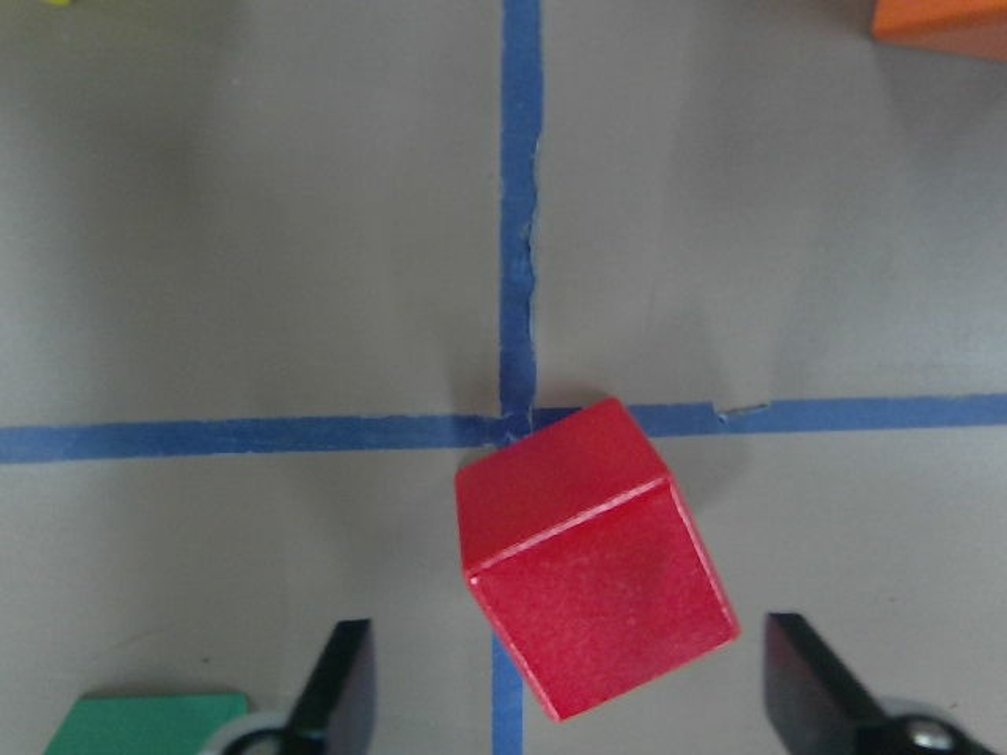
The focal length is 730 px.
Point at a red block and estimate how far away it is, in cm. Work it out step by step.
Position in the image: (592, 578)
Opposite edges: (525, 440), (644, 681)
Apparent size = sqrt((644 - 525)**2 + (681 - 440)**2) = 269 px
Real size ~ 6.4 cm
Depth = focal length * real size / apparent size = 730 * 6.4 / 269 = 17.4 cm
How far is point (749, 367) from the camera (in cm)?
19.9
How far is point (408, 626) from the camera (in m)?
0.21
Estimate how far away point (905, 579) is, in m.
0.23
